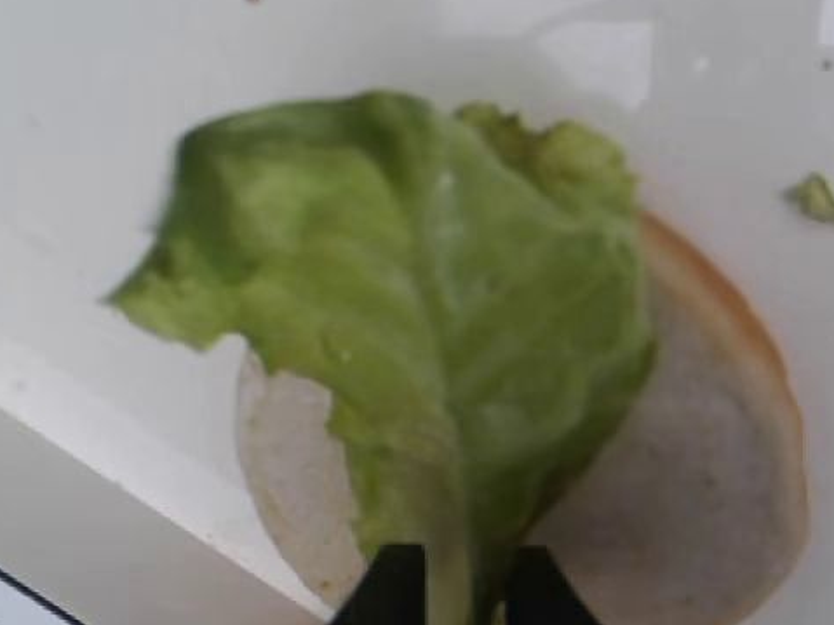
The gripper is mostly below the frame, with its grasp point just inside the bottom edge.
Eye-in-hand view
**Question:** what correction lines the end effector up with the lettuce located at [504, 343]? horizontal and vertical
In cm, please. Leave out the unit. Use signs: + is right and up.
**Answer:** 0.5, 3.9

